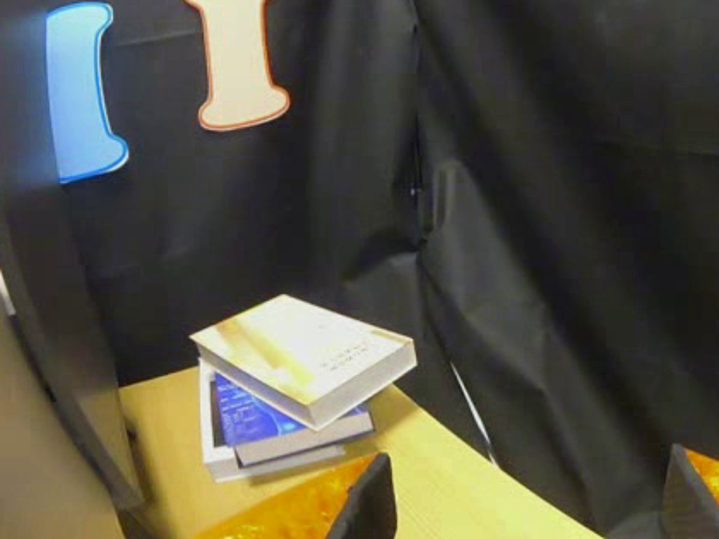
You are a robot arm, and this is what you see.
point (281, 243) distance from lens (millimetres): 972
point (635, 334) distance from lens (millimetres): 687
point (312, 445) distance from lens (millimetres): 607
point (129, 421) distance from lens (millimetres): 747
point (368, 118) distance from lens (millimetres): 951
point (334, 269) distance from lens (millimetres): 1024
